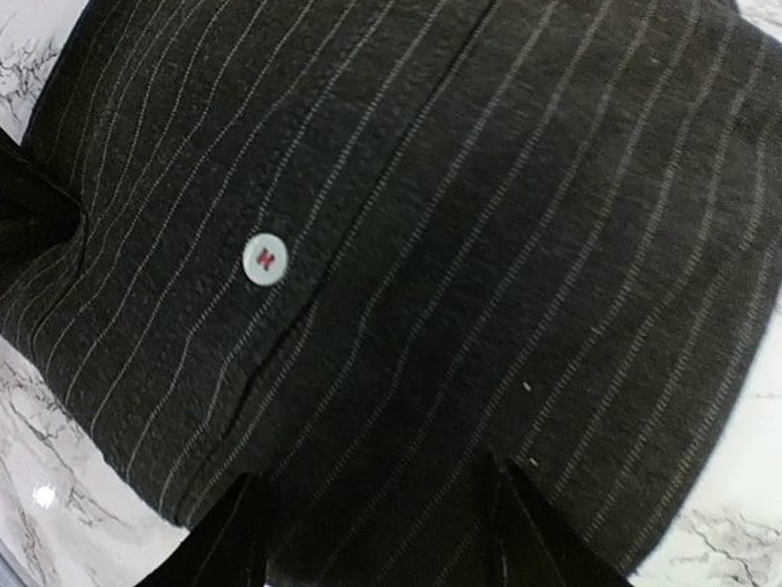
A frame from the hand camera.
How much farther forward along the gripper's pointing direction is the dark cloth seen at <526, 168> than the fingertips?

1.4 in.

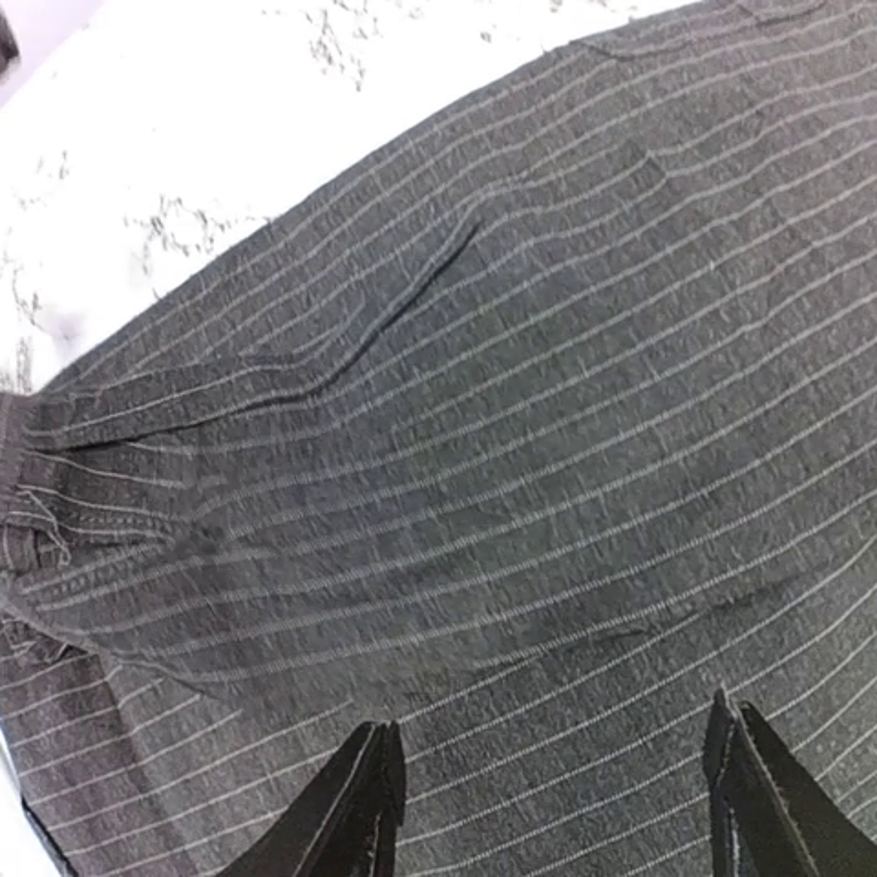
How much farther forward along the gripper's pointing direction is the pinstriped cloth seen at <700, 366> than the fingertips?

4.0 in.

